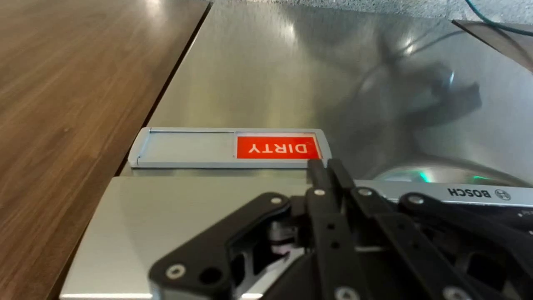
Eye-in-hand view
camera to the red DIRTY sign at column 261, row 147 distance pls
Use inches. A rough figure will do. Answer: 11 inches.
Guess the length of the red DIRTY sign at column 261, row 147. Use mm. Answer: 77 millimeters.
